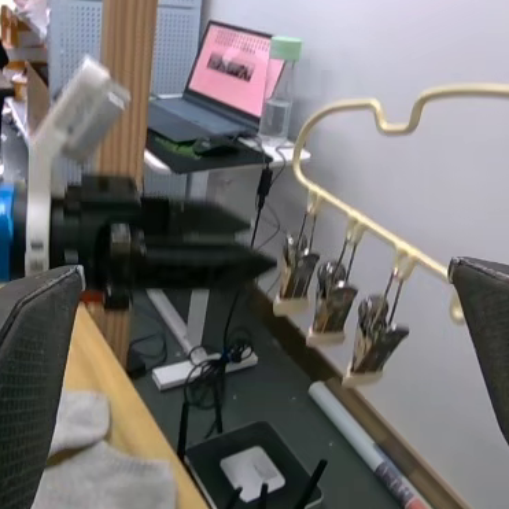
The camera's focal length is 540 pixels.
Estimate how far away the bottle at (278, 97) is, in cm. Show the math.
Actual span ≈ 23.8 cm
Edge pixels: (273, 137), (287, 38)
Span in the image = √((287 − 273)² + (137 − 38)²) = 100 px
Distance = focal length × actual span / span in the image = 540 × 23.8 / 100 = 128.5 cm
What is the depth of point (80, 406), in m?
0.458
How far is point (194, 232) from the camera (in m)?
0.281
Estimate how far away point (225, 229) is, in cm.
29.2
